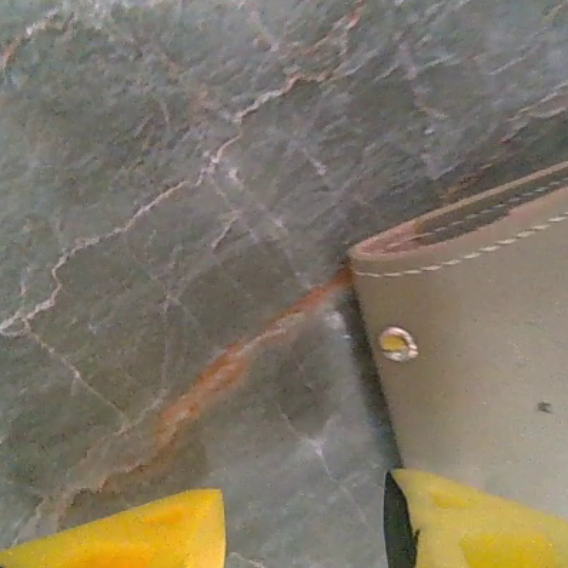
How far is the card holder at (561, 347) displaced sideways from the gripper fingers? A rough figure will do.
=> Right 4 cm.
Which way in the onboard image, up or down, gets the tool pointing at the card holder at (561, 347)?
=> Up.
